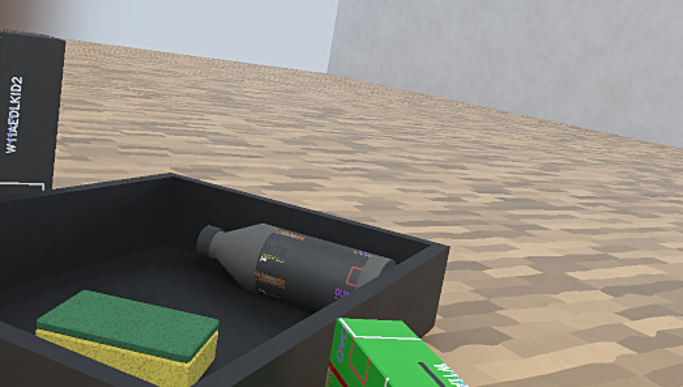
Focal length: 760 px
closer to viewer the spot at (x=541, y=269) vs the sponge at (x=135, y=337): the sponge at (x=135, y=337)
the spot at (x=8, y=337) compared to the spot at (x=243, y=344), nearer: the spot at (x=8, y=337)
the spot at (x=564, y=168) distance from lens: 2134 mm
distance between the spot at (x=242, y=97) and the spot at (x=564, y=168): 1136 mm
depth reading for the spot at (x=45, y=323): 465 mm
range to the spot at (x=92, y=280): 635 mm
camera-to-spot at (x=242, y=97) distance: 2668 mm
